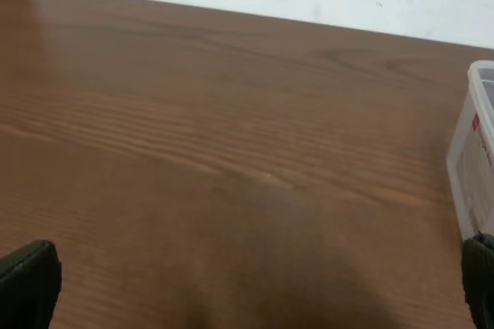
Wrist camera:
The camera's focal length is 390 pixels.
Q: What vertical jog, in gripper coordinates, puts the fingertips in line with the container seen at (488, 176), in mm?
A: down 73
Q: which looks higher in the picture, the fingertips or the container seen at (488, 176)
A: the container seen at (488, 176)
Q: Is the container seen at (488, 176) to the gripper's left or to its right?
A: right
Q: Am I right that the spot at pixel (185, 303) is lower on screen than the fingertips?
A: yes
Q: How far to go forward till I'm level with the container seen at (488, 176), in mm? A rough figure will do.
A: 138
